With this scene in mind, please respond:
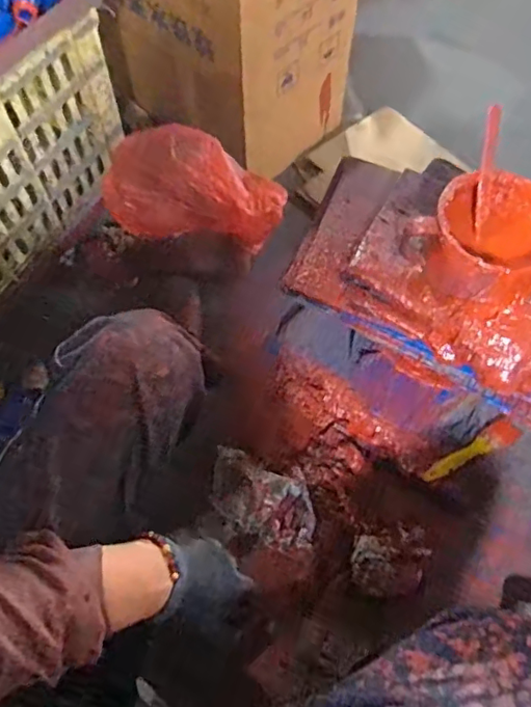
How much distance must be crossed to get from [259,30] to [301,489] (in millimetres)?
701

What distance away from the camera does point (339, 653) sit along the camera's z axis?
31.46 inches

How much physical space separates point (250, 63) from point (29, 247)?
46.2cm

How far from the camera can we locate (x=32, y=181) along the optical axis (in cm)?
85.0

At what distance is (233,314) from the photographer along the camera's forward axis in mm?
1025

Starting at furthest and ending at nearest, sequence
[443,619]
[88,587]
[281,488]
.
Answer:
1. [281,488]
2. [443,619]
3. [88,587]

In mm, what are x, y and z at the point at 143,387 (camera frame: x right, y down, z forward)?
(-102, 28, 499)

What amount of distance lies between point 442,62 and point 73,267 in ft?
3.309

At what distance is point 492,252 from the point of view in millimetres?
667

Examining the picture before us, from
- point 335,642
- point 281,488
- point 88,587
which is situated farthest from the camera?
point 281,488

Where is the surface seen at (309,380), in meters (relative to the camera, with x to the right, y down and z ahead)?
(0.072, 0.043, 0.950)

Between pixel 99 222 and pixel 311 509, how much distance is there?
592 millimetres

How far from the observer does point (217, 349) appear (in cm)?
103.4

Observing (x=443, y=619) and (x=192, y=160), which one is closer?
(x=443, y=619)

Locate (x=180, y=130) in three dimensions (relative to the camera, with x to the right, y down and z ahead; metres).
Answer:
(-0.124, -0.327, 0.832)

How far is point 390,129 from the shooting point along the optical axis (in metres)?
1.278

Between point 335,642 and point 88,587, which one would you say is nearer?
point 88,587

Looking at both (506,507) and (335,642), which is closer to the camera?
(335,642)

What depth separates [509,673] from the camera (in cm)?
43.1

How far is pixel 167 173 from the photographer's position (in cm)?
84.2

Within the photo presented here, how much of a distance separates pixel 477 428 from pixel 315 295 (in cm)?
35.3

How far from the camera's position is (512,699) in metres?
0.422

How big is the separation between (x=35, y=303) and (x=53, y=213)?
16.8 centimetres
